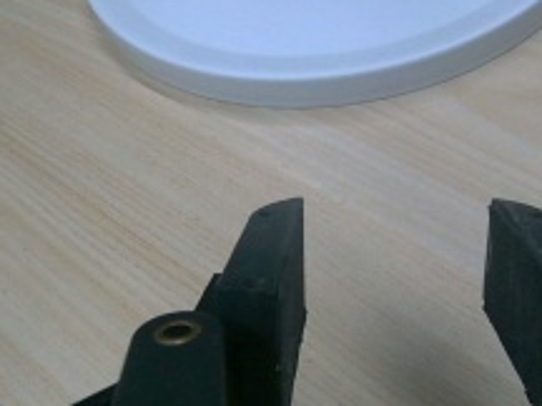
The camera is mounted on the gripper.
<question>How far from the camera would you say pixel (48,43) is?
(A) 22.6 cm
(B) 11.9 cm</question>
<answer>(A)</answer>
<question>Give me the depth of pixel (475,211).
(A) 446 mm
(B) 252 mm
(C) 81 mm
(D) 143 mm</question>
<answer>(D)</answer>
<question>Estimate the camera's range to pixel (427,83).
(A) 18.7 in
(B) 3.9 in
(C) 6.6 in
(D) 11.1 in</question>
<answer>(C)</answer>
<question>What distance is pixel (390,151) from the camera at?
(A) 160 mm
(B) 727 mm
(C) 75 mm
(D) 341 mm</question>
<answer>(A)</answer>
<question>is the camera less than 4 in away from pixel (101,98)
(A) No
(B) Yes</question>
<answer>(A)</answer>
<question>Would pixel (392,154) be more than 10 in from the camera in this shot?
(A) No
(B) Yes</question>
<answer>(A)</answer>
